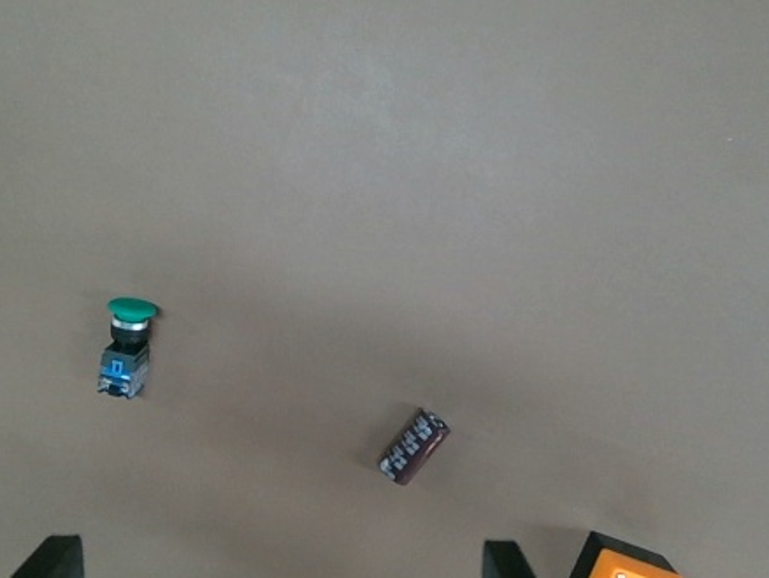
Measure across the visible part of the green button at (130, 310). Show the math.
True span ≈ 3.8 cm
Edges: (109, 310), (157, 310)
Apparent span = 157 − 109 = 48 px
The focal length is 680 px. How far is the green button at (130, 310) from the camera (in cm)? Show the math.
Distance from the camera = focal length × true span ÷ apparent span = 680 × 3.8 ÷ 48 = 53.8 cm
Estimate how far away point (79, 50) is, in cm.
55.3
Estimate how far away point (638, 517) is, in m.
0.591
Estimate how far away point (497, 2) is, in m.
0.529
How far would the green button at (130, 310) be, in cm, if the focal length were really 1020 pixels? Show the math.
Distance from the camera = focal length × true span ÷ apparent span = 1020 × 3.8 ÷ 48 = 80.8 cm
